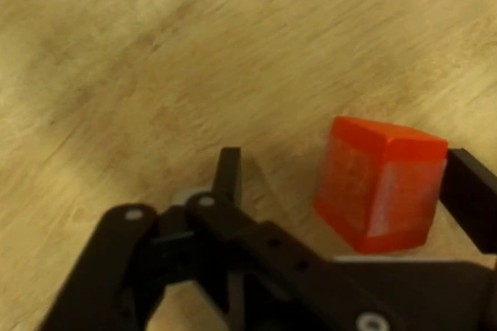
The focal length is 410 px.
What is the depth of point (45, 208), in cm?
17.0
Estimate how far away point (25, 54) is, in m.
0.161
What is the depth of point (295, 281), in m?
0.080
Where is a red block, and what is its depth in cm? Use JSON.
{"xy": [384, 187], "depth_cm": 13.5}
